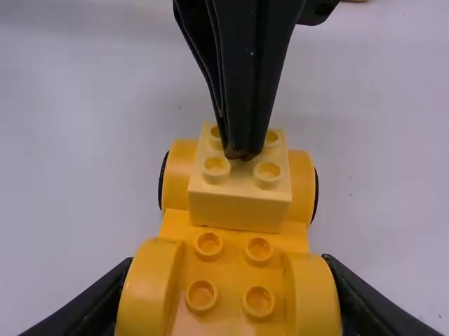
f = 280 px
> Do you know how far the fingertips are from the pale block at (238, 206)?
2.6 centimetres
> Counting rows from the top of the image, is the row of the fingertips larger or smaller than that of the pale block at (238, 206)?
larger
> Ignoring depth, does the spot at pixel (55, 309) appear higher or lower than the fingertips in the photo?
lower
